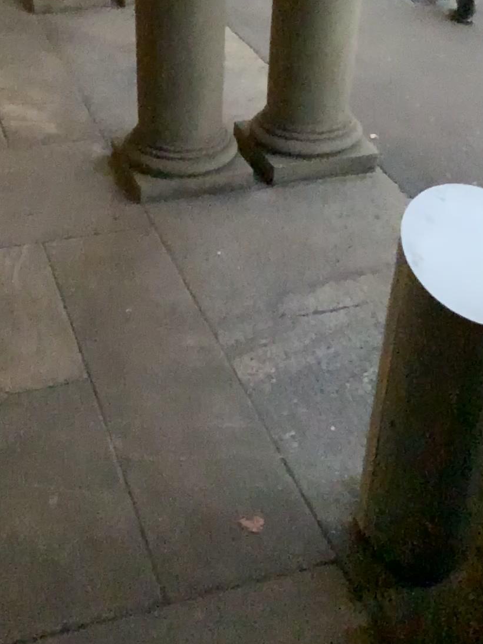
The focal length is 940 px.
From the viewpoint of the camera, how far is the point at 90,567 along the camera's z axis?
268 cm

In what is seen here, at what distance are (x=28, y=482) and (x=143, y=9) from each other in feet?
7.30

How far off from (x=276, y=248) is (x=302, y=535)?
1.60 m

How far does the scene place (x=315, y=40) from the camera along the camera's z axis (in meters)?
4.32

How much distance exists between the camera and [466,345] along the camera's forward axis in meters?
2.24

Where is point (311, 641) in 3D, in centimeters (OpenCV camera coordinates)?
(18, 83, 253)

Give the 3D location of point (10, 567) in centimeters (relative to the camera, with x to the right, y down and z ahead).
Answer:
(-65, 69, 265)

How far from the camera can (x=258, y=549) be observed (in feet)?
9.08

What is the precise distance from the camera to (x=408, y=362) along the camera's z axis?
2387 mm

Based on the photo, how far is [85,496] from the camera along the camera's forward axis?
2.89 m

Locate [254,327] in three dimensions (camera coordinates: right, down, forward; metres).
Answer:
(0.05, 0.02, 3.62)

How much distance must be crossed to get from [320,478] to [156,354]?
807 mm

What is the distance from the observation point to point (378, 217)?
14.4 feet

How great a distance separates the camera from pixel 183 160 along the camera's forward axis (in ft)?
14.4

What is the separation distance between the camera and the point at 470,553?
6.92 ft

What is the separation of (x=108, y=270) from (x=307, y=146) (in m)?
1.32
